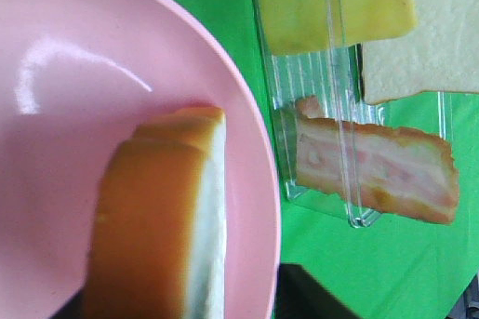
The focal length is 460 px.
**Question:** After turning the picture upside down, would the bread slice at (153, 309) end up nearer the top edge than the bacon strip at (408, 177)?
**Answer:** yes

**Question:** If the gripper's shell got scuffed by the bacon strip at (408, 177), which side, right or left in the camera's view, would the scuff least likely be on?
**Answer:** left

**Question:** If the camera's far clipping plane were pulled steadily inward, which of the bread slice at (153, 309) or the bacon strip at (408, 177) would get clipped first?
**Answer:** the bacon strip

**Question:** Which would a tape measure from the camera show a smaller reading for, the bread slice at (153, 309) or the bacon strip at (408, 177)?
**Answer:** the bread slice

**Question:** If the photo were rotated 90 degrees clockwise, would the bread slice at (153, 309) appear below or above the bacon strip at (408, 177)?
**Answer:** above

